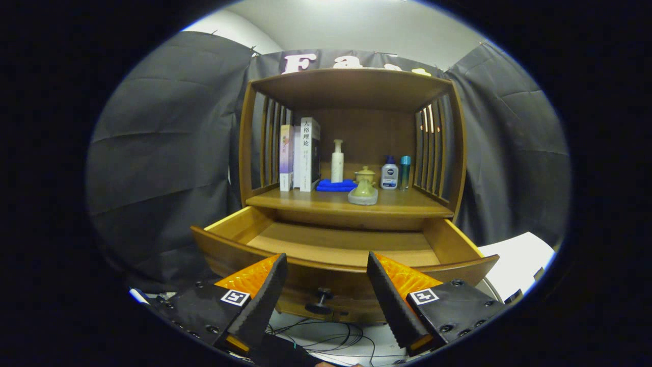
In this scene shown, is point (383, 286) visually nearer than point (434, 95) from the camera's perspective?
Yes

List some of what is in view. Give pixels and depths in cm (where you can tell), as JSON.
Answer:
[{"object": "drawer knob", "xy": [321, 300]}, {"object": "shelf", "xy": [313, 201], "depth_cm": 41.6}]

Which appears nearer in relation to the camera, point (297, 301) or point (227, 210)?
point (297, 301)

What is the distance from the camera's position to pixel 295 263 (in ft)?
0.599

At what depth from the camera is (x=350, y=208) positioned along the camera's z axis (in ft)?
1.222

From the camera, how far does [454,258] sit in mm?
240

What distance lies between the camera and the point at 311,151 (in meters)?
0.516

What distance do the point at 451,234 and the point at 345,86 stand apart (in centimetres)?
52.5

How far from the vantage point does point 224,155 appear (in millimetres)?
855

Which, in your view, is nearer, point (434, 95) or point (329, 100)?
point (434, 95)

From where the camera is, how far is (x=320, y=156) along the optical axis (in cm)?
66.1

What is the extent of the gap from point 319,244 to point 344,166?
40.3 centimetres

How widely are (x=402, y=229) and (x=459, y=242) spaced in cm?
22.7

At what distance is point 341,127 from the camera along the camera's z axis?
2.168 feet

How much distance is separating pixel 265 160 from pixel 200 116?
667mm

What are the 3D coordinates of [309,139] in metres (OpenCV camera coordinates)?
(-0.061, -0.180, 0.497)

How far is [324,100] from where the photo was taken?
527 millimetres

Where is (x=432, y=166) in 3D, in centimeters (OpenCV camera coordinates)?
(34.4, -9.0, 47.7)
